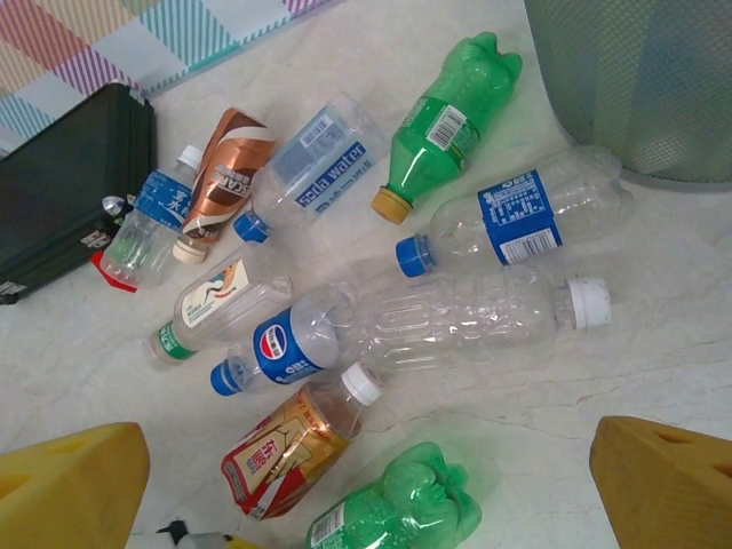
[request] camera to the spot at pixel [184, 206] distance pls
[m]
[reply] 0.469 metres
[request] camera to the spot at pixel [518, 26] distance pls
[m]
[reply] 0.398 metres
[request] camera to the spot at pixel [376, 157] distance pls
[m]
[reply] 0.411 metres
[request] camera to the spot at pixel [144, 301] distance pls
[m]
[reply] 0.512 metres
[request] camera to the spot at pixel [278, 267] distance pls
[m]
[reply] 0.406 metres
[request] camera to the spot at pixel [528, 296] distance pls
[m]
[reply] 0.277 metres
